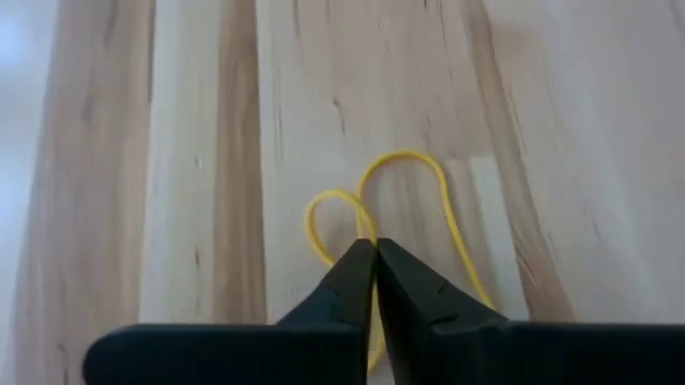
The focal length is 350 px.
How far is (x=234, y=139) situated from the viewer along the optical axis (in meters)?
0.13

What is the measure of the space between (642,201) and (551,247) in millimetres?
39

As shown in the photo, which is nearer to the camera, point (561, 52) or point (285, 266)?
point (285, 266)

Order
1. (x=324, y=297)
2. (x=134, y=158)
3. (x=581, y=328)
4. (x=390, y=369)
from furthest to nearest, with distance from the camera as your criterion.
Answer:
(x=134, y=158) → (x=390, y=369) → (x=324, y=297) → (x=581, y=328)

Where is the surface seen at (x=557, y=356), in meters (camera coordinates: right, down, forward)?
(0.022, 0.017, 0.036)

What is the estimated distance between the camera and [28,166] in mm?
132

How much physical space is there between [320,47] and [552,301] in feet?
0.42

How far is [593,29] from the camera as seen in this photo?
144 mm

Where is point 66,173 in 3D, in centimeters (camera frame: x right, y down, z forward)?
(-10.6, -0.8, 13.1)

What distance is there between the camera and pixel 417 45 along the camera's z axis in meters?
0.14

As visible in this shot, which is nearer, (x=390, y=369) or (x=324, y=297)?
(x=324, y=297)

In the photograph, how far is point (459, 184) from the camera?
0.13m

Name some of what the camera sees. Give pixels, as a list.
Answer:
- thin yellow rubber band (442, 185)

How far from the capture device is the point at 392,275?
0.266 feet

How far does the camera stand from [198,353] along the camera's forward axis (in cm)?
3.5

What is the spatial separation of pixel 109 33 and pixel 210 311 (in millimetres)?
126

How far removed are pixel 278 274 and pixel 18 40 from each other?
152 millimetres

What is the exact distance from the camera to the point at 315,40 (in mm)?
145
